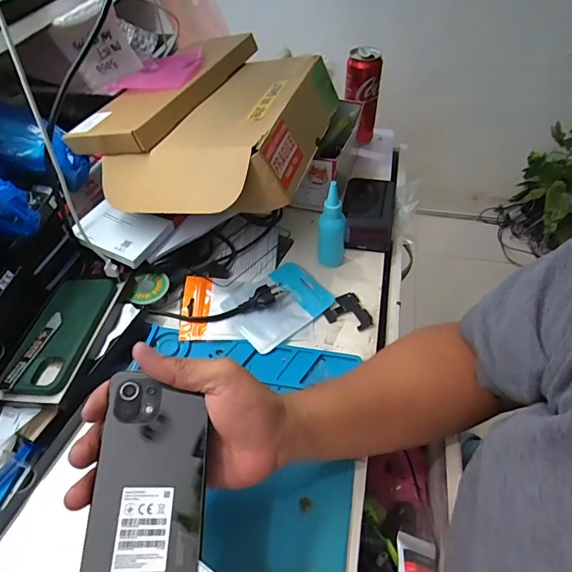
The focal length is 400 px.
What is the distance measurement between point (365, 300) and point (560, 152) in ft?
4.30

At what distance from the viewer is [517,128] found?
1.34m

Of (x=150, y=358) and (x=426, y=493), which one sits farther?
(x=426, y=493)

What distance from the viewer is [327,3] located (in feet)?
2.58

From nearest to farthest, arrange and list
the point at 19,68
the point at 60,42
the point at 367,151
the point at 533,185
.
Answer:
the point at 19,68, the point at 60,42, the point at 367,151, the point at 533,185

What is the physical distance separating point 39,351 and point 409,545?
0.42 metres

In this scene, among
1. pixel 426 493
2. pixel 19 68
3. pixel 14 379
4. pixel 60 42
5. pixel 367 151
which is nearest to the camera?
pixel 19 68

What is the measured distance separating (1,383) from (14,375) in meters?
0.01

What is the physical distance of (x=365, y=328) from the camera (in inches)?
18.91

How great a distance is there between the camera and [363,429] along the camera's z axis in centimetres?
33.9

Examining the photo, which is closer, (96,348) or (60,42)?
(96,348)

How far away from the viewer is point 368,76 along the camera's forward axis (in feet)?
2.10

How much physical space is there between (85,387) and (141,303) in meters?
0.12

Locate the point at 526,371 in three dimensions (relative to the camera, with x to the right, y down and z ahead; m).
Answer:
(0.182, 0.065, 0.305)

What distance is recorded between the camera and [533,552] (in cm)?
25.0

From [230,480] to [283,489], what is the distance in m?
0.08

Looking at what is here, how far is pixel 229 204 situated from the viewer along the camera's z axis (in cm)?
42.7

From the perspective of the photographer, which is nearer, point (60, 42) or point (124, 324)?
point (124, 324)

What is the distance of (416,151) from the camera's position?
138.9cm

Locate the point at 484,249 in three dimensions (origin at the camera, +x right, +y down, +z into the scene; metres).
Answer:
(0.760, -0.141, 1.547)

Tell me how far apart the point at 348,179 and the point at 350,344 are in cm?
31.4

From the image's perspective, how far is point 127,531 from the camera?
10.47 inches

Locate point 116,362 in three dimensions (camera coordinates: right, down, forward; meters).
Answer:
(-0.194, 0.087, 0.461)
